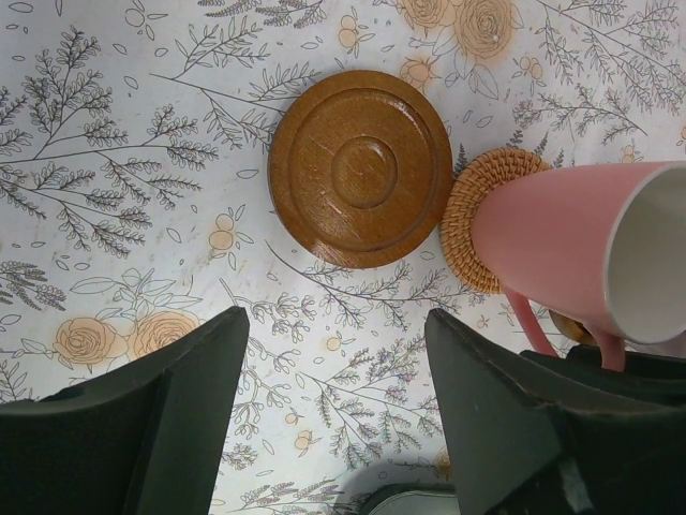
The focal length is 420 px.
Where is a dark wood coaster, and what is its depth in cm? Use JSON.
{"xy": [360, 158], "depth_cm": 23.6}
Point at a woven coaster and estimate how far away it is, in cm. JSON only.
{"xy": [504, 165], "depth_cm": 26.6}
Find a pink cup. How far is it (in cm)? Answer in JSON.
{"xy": [582, 240], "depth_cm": 17.6}
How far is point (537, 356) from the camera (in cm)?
20.3
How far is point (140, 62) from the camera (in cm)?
19.9
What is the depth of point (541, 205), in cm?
20.5
